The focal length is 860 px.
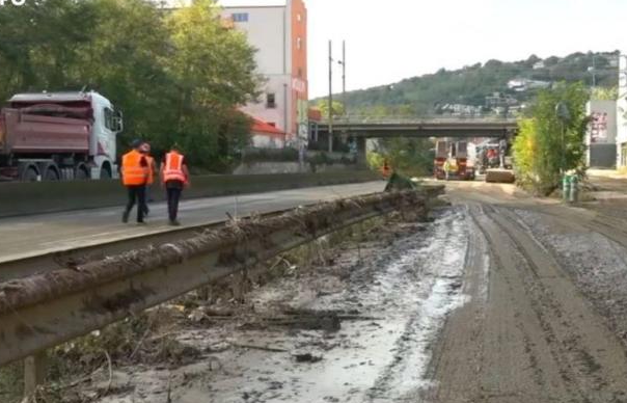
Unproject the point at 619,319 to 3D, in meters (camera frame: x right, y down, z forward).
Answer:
(2.72, 1.05, 7.67)

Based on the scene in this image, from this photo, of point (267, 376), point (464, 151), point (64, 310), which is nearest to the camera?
point (64, 310)

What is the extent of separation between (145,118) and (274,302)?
3708 centimetres

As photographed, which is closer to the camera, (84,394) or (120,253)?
(84,394)

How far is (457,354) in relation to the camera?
21.1 feet

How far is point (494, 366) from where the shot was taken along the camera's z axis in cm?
606

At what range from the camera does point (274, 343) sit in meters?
6.90

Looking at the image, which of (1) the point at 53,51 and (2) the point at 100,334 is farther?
(1) the point at 53,51

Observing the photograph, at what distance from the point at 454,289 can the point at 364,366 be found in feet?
12.3

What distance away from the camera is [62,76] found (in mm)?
38538

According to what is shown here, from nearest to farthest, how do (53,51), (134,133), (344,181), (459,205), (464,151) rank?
(459,205) < (53,51) < (134,133) < (344,181) < (464,151)

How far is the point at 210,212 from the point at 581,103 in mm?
17260

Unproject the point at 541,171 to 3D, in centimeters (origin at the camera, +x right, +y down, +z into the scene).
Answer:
(920, -119, 3480)

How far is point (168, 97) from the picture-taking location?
46815mm

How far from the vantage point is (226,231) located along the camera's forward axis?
799 cm

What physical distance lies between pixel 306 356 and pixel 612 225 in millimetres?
13603

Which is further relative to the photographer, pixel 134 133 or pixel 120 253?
pixel 134 133

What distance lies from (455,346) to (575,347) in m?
0.91

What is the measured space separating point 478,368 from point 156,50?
46.3m

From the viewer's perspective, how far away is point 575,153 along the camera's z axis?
33735 millimetres

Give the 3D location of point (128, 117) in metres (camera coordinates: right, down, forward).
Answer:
(-9.08, -4.10, 42.26)

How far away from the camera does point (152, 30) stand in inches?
1933

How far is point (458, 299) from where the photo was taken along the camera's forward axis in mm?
8913
